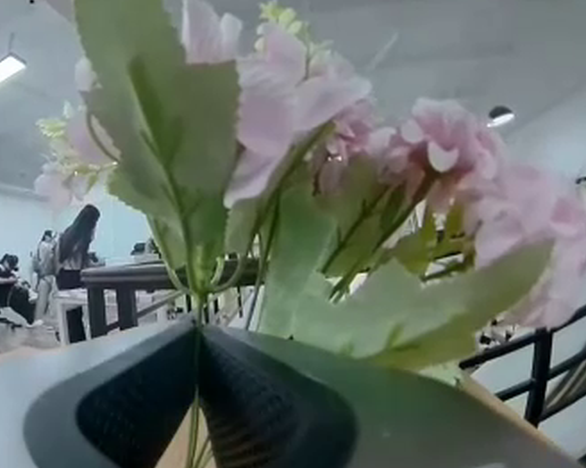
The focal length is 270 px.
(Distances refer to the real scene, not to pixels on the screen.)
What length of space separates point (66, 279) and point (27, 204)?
467.6cm

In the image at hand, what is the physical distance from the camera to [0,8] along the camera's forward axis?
0.912 m

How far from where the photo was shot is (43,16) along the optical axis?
1.277 meters

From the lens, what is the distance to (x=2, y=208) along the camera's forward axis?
344.4 cm

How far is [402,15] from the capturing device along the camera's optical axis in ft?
9.171

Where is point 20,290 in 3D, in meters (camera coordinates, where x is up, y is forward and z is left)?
(-0.904, 2.286, 3.266)

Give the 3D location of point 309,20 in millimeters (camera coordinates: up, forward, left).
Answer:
(2391, 2605, -353)

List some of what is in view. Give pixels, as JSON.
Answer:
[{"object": "blooms", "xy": [318, 129]}, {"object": "stems", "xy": [192, 442]}]

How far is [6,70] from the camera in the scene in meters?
1.082

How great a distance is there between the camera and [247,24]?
7.953 ft

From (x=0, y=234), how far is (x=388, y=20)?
25.262 feet

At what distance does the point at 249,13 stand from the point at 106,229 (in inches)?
185.74

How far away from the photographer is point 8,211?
3.577 m

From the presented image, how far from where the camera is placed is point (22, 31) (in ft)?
4.188

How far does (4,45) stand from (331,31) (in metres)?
3.876
